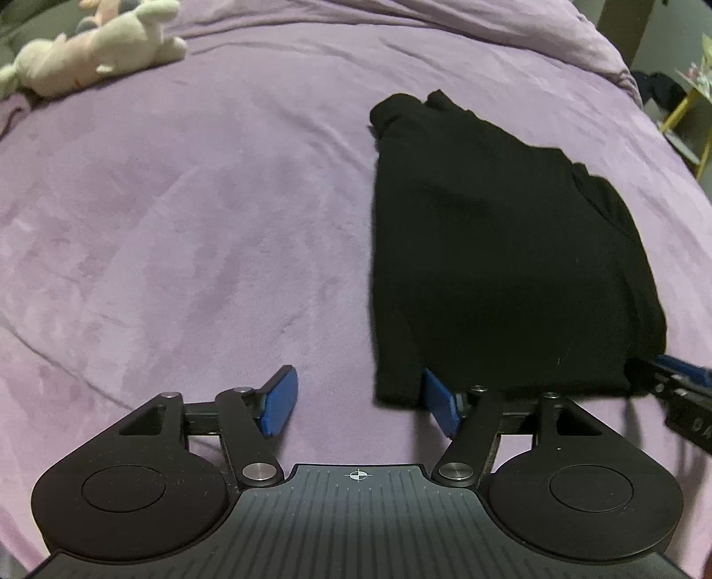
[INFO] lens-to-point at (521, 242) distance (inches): 7.1
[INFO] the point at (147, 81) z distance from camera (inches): 15.2
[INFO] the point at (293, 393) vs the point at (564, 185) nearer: point at (293, 393)
